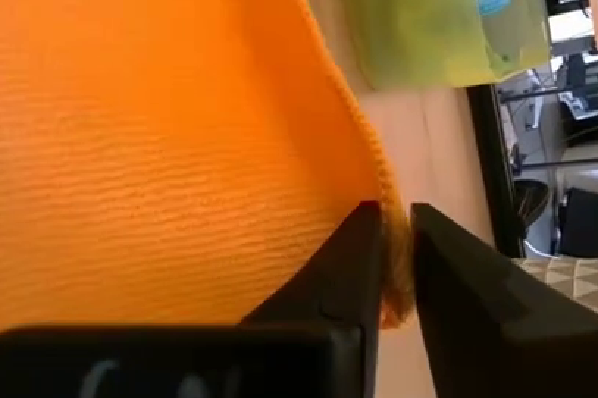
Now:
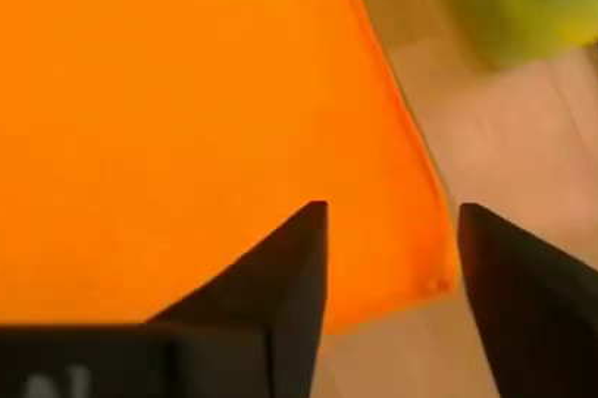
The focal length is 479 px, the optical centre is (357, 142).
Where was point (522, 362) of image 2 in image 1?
on the gripper
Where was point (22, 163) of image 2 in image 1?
out of view
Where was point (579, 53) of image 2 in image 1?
[449, 95]
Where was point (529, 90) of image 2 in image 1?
[400, 118]
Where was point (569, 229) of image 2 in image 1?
hidden
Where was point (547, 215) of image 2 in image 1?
hidden
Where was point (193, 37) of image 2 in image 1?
out of view
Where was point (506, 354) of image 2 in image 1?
on the gripper
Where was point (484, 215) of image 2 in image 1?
on the gripper
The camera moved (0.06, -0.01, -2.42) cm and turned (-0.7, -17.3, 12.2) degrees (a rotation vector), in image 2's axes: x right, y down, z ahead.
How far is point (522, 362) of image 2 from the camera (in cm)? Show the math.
Same point in image 1: it moves with the camera, so can't triangulate
Estimated depth ~ 7.3 cm
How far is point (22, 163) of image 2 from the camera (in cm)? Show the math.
Same point in image 1: out of view, so can't triangulate
Estimated depth ~ 11.9 cm
